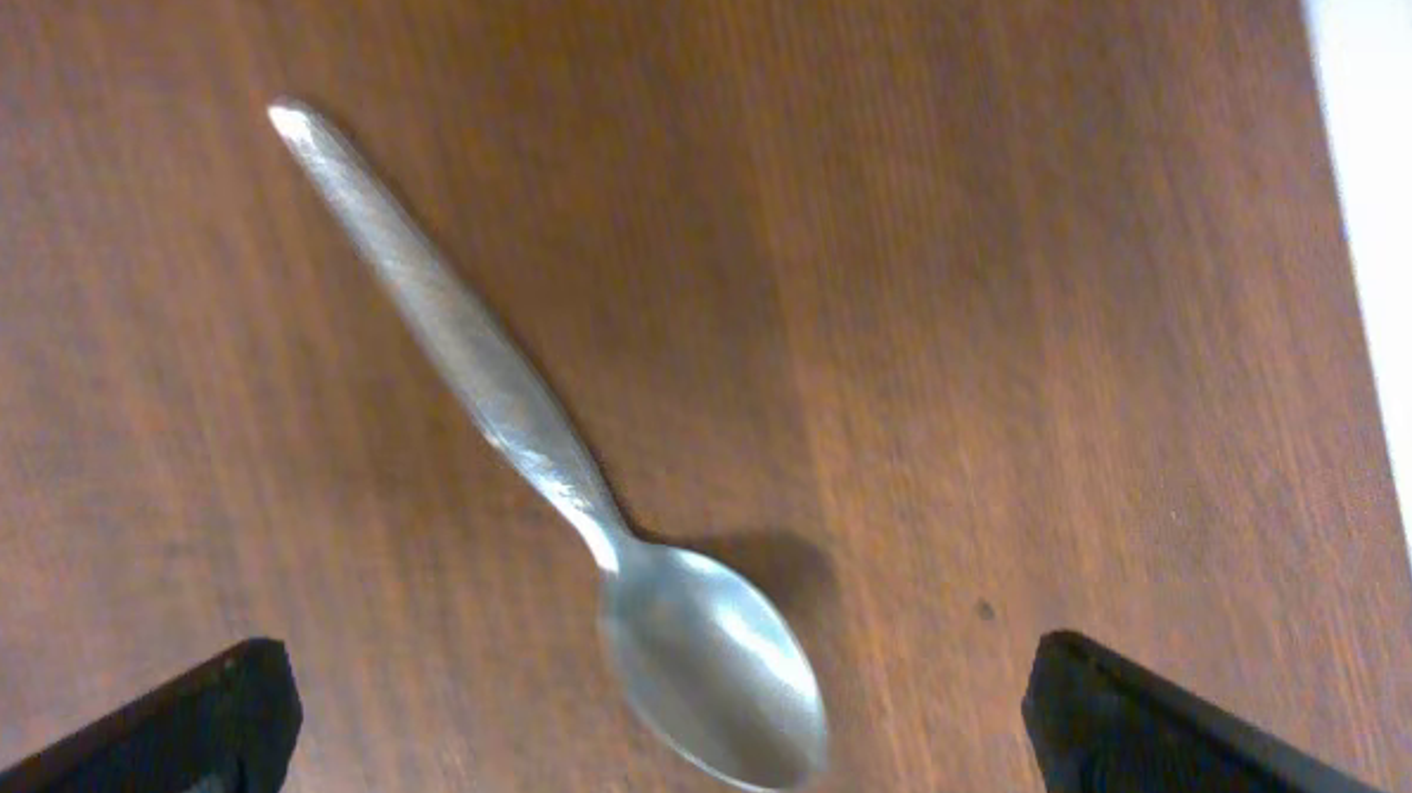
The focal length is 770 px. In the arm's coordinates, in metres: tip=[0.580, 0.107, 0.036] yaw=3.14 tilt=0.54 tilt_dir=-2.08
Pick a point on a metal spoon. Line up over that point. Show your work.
Metal spoon: at (709, 663)
Where the gripper would land: (597, 601)
Offset right in the image ~ 0.020 m
Offset up in the image ~ -0.013 m
Image right, in the arm's axes = (cos(yaw), sin(yaw)) = (cos(3.14), sin(3.14)) = (-1.000, 0.002)
Image up, in the arm's axes = (-sin(yaw), cos(yaw)) = (-0.002, -1.000)
Move = offset right * image right + offset up * image up = 0.020 * (-1.000, 0.002) + (-0.013) * (-0.002, -1.000) = (-0.020, 0.013) m
Goal = tip + move = (0.580, 0.107) + (-0.020, 0.013) = (0.560, 0.120) m
Length of the move = sqrt((-0.020)**2 + 0.013**2) = 0.024 m
Already lined up (within 0.02 m)? 0.024 >= 0.02, so no
